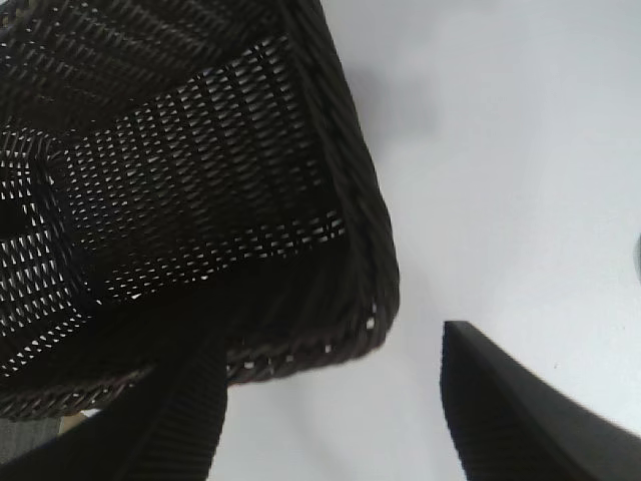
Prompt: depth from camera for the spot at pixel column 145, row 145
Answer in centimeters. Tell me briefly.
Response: About 38.7 cm from the camera.

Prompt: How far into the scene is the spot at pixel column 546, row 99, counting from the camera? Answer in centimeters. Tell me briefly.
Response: Approximately 31.7 cm.

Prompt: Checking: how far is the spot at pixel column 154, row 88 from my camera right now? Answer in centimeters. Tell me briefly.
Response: Depth: 37.4 cm.

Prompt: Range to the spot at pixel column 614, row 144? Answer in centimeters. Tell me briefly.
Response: Depth: 30.6 cm.

